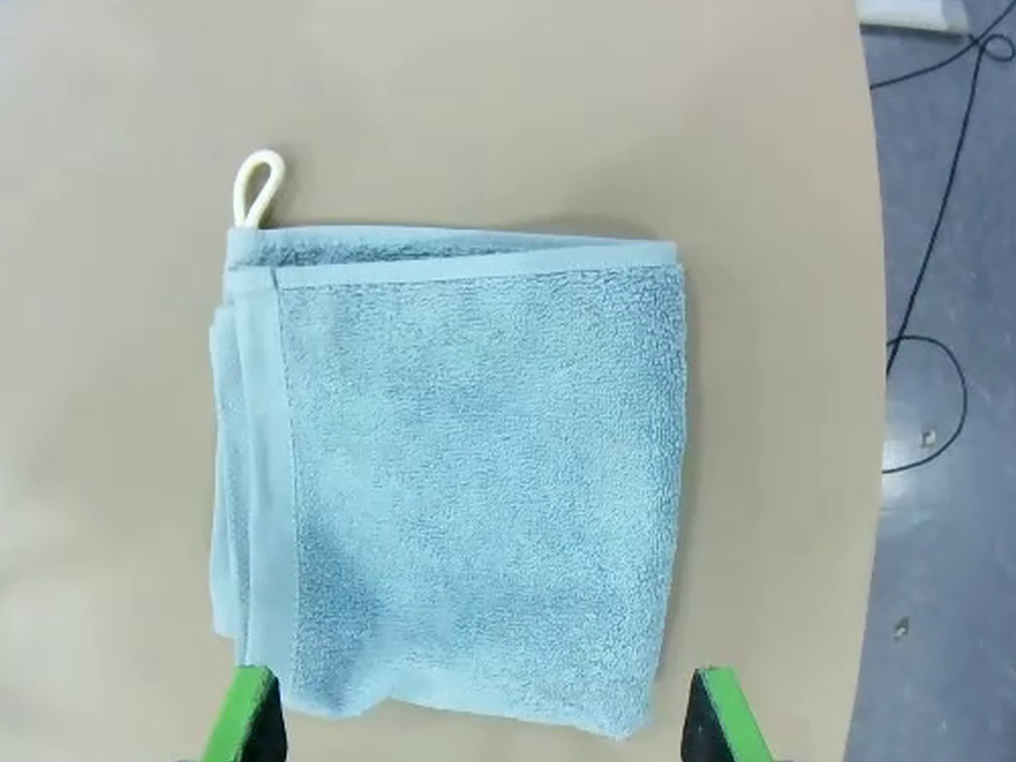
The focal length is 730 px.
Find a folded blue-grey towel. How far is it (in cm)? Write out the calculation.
Position in the image: (456, 500)
Endpoints: (428, 705), (457, 230)
Span in the image = √((457 − 428)² + (705 − 230)²) = 476 px
Physical span ≈ 17.6 cm
Distance from the camera = focal length × physical span / span in the image = 730 × 17.6 / 476 = 27.0 cm
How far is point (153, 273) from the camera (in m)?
0.287
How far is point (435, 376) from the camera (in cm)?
25.6
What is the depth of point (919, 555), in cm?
113.0
